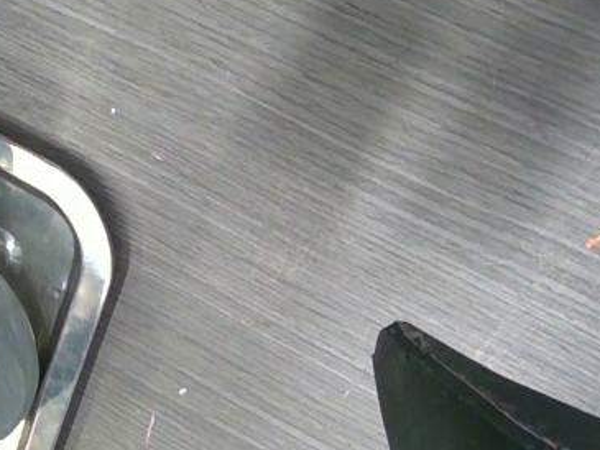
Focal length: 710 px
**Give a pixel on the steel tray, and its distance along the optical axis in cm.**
[86, 281], 25.4 centimeters

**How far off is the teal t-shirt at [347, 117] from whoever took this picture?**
I don't see a teal t-shirt.

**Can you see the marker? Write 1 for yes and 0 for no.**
0

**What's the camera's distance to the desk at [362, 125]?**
21.9 centimeters

